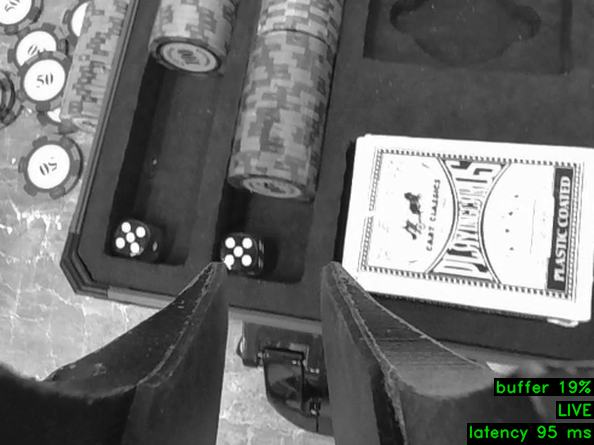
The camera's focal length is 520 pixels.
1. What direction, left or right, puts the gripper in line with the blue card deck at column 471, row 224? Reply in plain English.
That's right.
